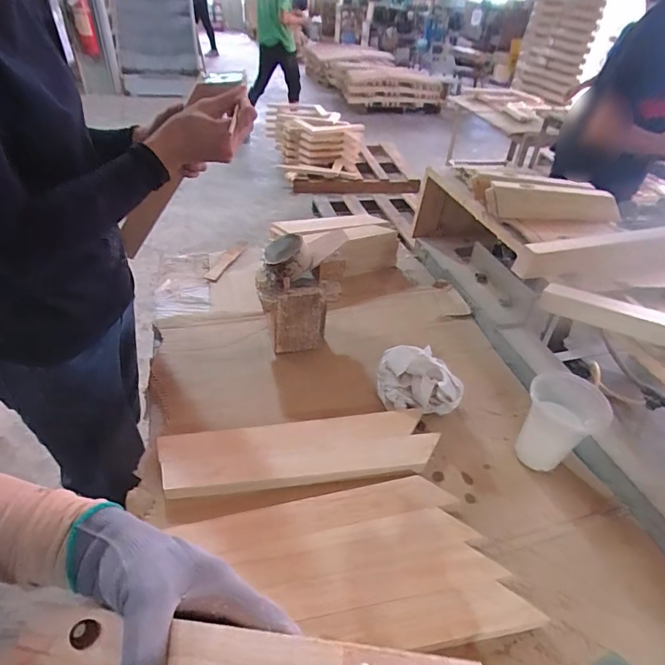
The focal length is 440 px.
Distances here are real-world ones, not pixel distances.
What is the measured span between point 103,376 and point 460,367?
704mm

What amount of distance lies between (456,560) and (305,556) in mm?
201

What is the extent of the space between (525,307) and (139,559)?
0.913 m

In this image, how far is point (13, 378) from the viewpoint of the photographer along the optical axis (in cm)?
68.3

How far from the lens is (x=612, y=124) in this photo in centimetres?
159.4

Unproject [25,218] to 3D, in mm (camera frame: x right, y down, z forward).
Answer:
(-392, -146, 560)

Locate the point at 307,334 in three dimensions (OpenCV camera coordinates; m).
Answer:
(-0.051, 0.004, 0.893)

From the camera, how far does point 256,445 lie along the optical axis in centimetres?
69.4

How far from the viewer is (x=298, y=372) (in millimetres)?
853

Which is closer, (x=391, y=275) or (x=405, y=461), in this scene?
(x=405, y=461)

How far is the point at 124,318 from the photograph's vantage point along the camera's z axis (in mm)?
821

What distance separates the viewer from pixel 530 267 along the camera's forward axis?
2.344 ft

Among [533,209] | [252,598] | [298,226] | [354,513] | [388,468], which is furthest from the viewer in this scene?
[298,226]

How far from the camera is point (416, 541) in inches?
23.62

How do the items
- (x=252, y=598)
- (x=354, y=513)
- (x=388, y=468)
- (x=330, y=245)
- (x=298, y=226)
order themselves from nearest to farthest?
(x=252, y=598), (x=354, y=513), (x=388, y=468), (x=330, y=245), (x=298, y=226)

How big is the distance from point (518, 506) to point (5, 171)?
0.852m

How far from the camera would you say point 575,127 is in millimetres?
1695

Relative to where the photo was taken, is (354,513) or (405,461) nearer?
(354,513)

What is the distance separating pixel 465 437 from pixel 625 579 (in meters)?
0.289

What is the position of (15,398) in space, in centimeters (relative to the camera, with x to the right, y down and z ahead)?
(-50.9, 10.6, 70.3)

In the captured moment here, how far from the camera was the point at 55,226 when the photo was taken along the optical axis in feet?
1.913

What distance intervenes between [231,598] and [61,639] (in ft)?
0.396
